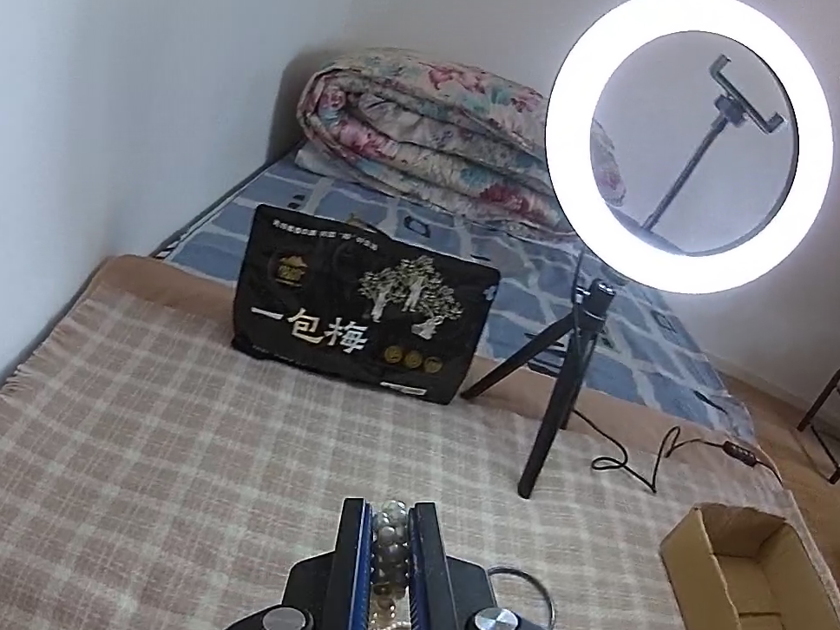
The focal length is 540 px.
true width of the black snack bag (millimetres) = 144
the black snack bag real-world length (millimetres) = 234
the black snack bag near (328, 297) to the black tripod near (583, 324) dist (millimetres) = 234
